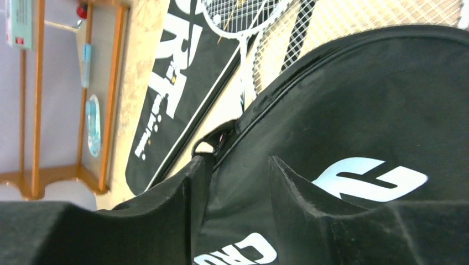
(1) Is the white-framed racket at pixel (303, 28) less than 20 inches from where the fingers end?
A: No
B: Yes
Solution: B
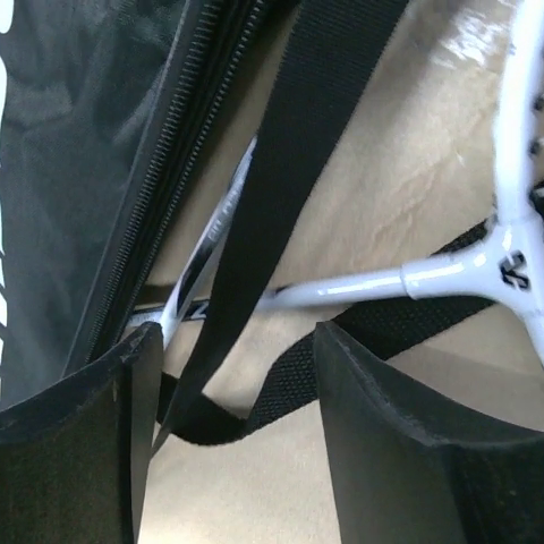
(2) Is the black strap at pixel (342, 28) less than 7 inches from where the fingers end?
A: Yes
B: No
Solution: A
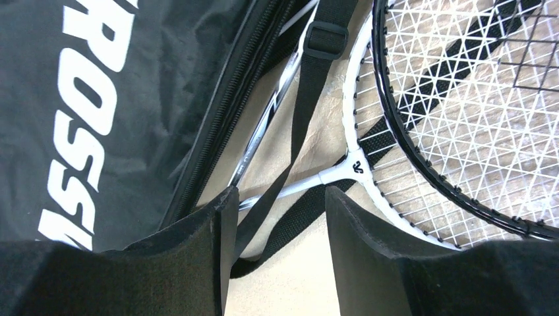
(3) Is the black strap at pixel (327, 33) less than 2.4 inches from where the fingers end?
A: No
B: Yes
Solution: A
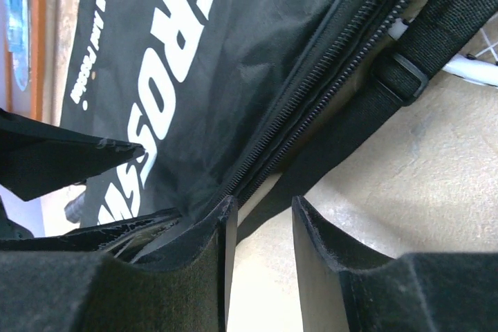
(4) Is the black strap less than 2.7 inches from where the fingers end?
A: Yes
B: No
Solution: B
